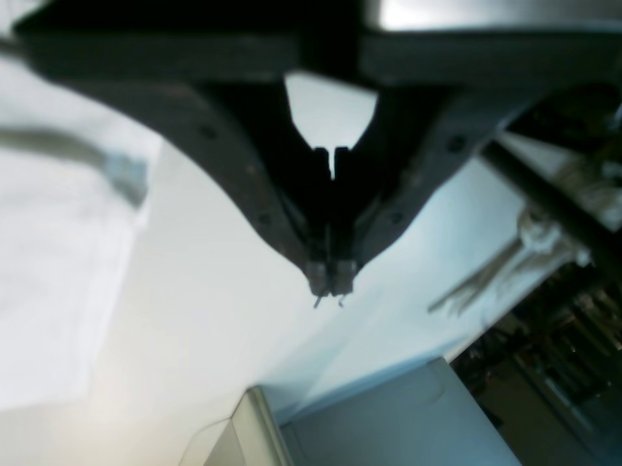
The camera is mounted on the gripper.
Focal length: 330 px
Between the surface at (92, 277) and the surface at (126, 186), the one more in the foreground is the surface at (126, 186).
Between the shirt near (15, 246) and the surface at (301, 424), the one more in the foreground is the shirt near (15, 246).
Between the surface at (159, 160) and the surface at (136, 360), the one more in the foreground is the surface at (159, 160).
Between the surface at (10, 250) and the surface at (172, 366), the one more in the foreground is the surface at (10, 250).
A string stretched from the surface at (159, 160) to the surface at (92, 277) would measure 0.103 m.
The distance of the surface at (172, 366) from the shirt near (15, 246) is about 0.236 m.
